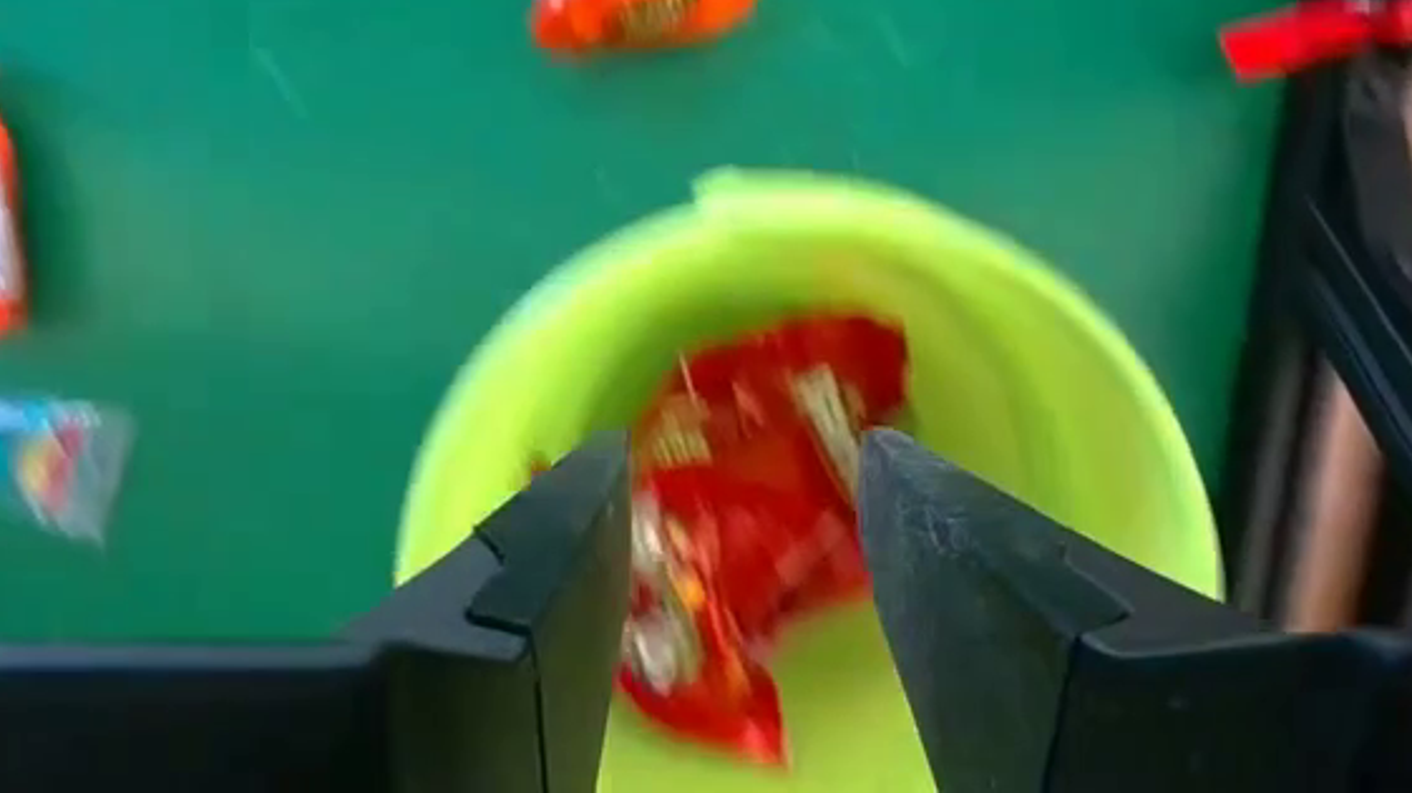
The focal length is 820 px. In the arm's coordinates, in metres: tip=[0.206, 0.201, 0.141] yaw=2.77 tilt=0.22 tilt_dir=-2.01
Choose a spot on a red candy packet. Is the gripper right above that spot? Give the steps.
Red candy packet: at (756, 419)
Going straight down, the gripper lands at: (720, 340)
Offset right in the image ≈ 0.010 m
Offset up in the image ≈ -0.021 m
Image right, in the arm's axes = (cos(yaw), sin(yaw)) = (cos(2.77), sin(2.77)) = (-0.932, 0.363)
Image up, in the arm's axes = (-sin(yaw), cos(yaw)) = (-0.363, -0.932)
Move = offset right × image right + offset up × image up = 0.010 × (-0.932, 0.363) + (-0.021) × (-0.363, -0.932) = (-0.002, 0.023) m
New position = tip + move = (0.206, 0.201) + (-0.002, 0.023) = (0.204, 0.224) m
Length of the move = √((-0.002)² + 0.023²) = 0.023 m
Lined up (within 0.02 m)? 0.023 ≥ 0.02, so no
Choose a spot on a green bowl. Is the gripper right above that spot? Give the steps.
Green bowl: at (1035, 393)
Going straight down, the gripper lands at: (720, 340)
Offset right in the image ≈ 0.064 m
Offset up in the image ≈ -0.002 m
Image right, in the arm's axes = (cos(yaw), sin(yaw)) = (cos(2.77), sin(2.77)) = (-0.932, 0.363)
Image up, in the arm's axes = (-sin(yaw), cos(yaw)) = (-0.363, -0.932)
Move = offset right × image right + offset up × image up = 0.064 × (-0.932, 0.363) + (-0.002) × (-0.363, -0.932) = (-0.059, 0.025) m
New position = tip + move = (0.206, 0.201) + (-0.059, 0.025) = (0.147, 0.226) m
Length of the move = √((-0.059)² + 0.025²) = 0.064 m
Lined up (within 0.02 m)? 0.064 ≥ 0.02, so no
